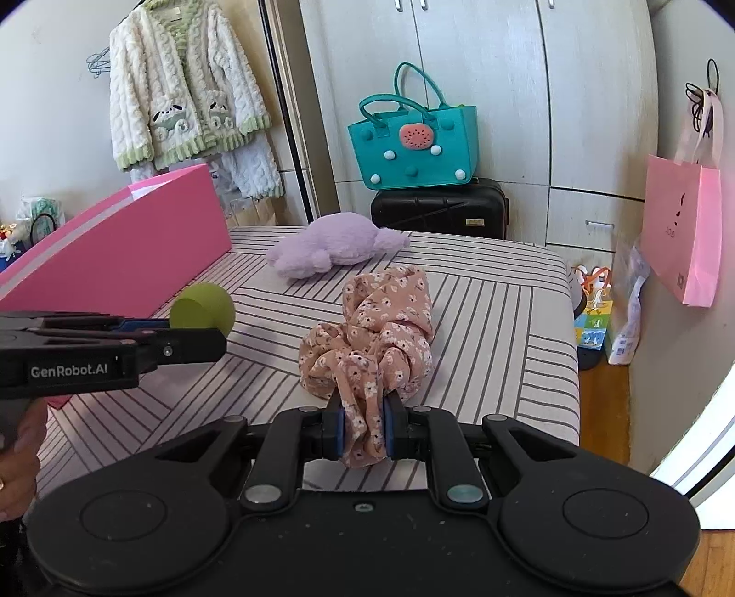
Could you work out the distance between the pink floral cloth seen at (x=372, y=331) and point (x=353, y=70)?
(a) 162.1 centimetres
(b) 103.4 centimetres
(c) 254.0 centimetres
Answer: (b) 103.4 centimetres
The pink floral cloth seen at (x=372, y=331) is how far from the camera?
(a) 5.5 centimetres
(b) 9.3 centimetres
(c) 15.6 centimetres
Answer: (c) 15.6 centimetres
Next: point (x=512, y=336) or point (x=315, y=443), which is closer to the camera?
(a) point (x=315, y=443)
(b) point (x=512, y=336)
Answer: (a) point (x=315, y=443)
Identify whichever of point (x=257, y=172) and point (x=494, y=177) lies farther from the camera.
(a) point (x=494, y=177)
(b) point (x=257, y=172)
Answer: (b) point (x=257, y=172)
Point (x=331, y=200) or point (x=255, y=117): which one is nearer the camera?
(a) point (x=255, y=117)
(b) point (x=331, y=200)
Answer: (a) point (x=255, y=117)
From where this photo was taken, how far away is point (x=353, y=70)?
(a) 84.9 centimetres
(b) 171.7 centimetres
Answer: (a) 84.9 centimetres
Using depth, how far is point (x=257, y=172) from point (x=315, y=443)?
(a) 97.2 centimetres
(b) 136.4 centimetres
Answer: (b) 136.4 centimetres
